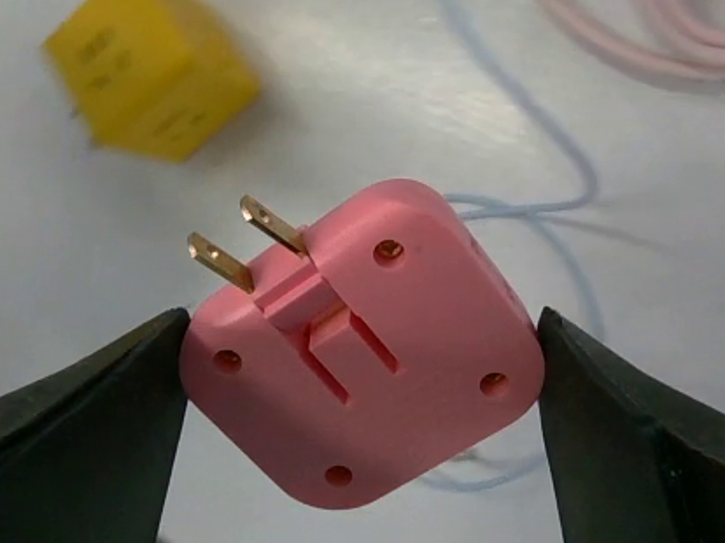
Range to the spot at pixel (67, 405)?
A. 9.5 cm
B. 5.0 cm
A.
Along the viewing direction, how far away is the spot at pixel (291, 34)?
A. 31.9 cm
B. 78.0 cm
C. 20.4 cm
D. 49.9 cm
A.
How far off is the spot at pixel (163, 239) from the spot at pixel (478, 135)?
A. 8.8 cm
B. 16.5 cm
B.
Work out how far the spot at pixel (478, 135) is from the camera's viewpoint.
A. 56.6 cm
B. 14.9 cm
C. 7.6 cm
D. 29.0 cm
D.
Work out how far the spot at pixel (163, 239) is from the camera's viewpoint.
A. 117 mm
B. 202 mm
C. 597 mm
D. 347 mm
D.
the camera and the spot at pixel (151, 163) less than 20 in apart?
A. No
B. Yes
B.
